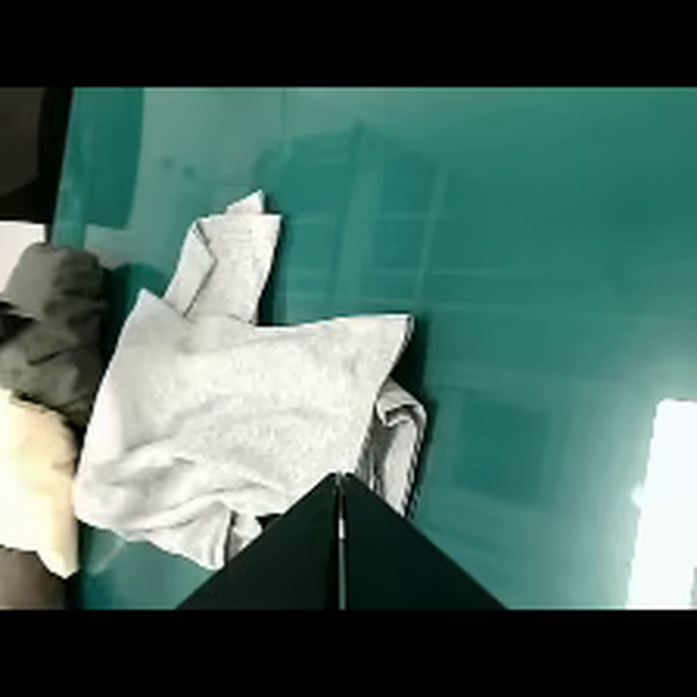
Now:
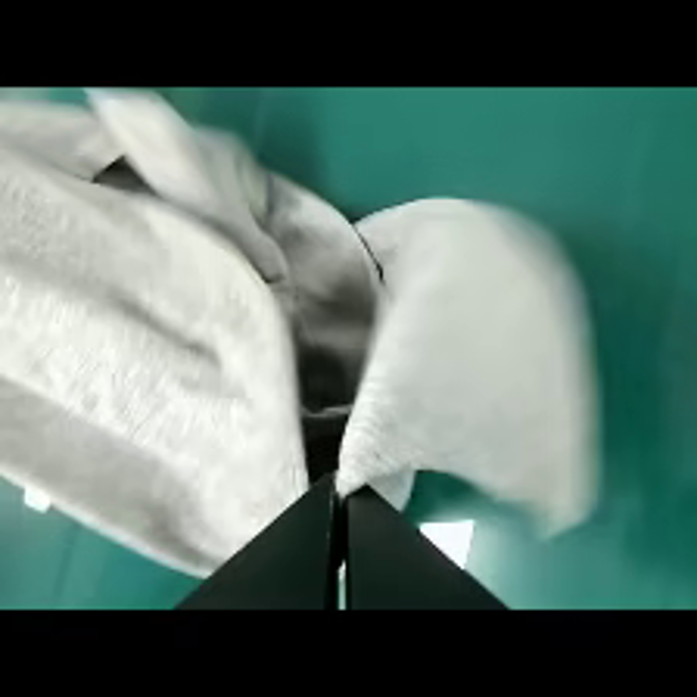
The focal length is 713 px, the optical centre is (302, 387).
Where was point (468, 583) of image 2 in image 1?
on the gripper
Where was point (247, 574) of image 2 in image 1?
on the gripper
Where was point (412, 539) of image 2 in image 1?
on the gripper
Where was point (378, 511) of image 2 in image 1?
on the gripper
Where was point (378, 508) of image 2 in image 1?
on the gripper
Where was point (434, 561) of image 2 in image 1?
on the gripper
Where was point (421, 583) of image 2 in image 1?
on the gripper
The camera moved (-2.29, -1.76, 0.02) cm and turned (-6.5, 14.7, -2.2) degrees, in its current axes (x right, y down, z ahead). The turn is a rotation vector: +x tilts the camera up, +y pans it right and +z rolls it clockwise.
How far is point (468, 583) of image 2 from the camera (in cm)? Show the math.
Same point in image 1: it moves with the camera, so can't triangulate
Depth: about 11.0 cm
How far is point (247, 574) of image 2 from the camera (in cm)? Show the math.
Same point in image 1: it moves with the camera, so can't triangulate
Depth: about 11.5 cm
